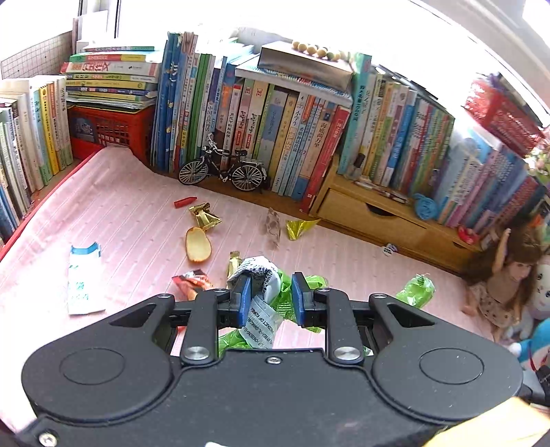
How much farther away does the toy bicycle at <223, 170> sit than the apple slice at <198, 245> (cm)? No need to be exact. 11 cm
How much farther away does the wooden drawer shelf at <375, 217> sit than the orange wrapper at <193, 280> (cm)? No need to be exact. 16 cm
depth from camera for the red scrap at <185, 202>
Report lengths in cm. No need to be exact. 47 cm
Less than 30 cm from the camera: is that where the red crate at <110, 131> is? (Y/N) N
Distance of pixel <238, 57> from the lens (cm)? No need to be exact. 42 cm
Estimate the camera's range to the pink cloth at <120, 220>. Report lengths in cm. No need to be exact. 40 cm
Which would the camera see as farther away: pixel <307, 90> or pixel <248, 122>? pixel <248, 122>
